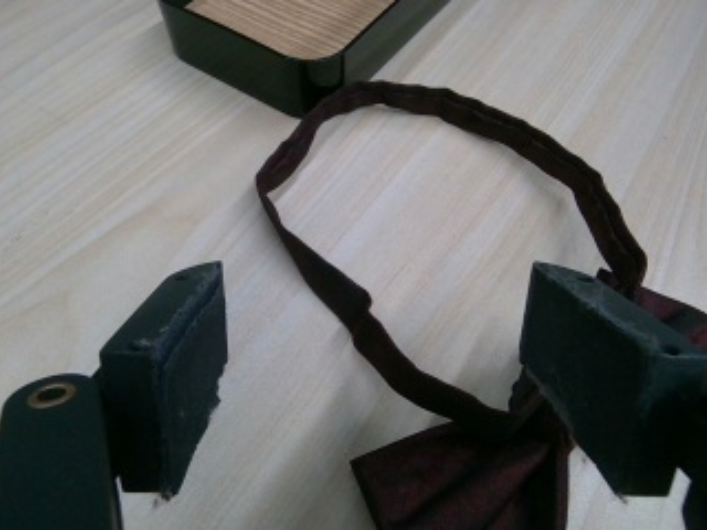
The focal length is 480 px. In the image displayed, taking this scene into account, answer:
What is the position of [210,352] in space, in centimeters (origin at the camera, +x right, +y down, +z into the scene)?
(-2.8, 1.7, 9.1)

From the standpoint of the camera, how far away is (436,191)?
0.20 m

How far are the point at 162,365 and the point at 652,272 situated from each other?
0.588 feet

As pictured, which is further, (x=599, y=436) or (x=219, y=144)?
(x=219, y=144)

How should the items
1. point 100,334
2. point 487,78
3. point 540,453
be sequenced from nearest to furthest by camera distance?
point 540,453 → point 100,334 → point 487,78

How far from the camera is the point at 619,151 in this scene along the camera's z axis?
8.41 inches

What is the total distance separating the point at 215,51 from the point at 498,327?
0.537ft

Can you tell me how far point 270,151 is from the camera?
0.20 metres

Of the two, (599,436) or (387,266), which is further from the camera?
(387,266)

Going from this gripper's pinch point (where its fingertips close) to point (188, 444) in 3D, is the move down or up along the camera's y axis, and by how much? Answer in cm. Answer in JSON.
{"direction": "down", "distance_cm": 2.4}

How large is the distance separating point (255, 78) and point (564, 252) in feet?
0.48

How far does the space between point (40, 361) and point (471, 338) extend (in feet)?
0.46

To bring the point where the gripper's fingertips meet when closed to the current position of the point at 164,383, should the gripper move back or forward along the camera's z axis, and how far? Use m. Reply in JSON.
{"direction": "back", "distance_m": 0.043}

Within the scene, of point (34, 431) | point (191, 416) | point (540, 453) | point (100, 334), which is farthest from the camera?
point (100, 334)

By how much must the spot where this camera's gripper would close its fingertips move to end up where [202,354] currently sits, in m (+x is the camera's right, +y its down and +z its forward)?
(-0.033, 0.010, -0.027)

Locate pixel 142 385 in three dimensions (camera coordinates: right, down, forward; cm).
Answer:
(-3.0, 1.7, 6.7)

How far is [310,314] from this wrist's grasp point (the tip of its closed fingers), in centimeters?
5.5

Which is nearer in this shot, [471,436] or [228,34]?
[471,436]

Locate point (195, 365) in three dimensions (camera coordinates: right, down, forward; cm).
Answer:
(-2.8, 1.8, 8.3)

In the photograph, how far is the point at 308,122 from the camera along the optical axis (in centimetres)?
19.6

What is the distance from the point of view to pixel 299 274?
17.0 centimetres

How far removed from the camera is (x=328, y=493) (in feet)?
0.44

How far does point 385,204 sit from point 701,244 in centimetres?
12.3

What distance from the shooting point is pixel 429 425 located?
0.480 feet

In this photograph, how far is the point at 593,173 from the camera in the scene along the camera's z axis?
0.616 feet

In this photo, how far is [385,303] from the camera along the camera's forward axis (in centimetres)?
16.7

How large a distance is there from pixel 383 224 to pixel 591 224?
8.0 centimetres
